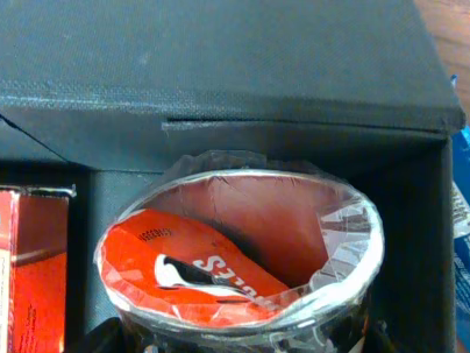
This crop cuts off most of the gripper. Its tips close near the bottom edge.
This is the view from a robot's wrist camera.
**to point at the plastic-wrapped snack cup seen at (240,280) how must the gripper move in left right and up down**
0.0 inches to the left, 1.0 inches up.

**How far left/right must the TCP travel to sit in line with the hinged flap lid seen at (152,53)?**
0.9 inches to the left.

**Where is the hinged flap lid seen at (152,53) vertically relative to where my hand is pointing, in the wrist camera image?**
2.6 inches up.

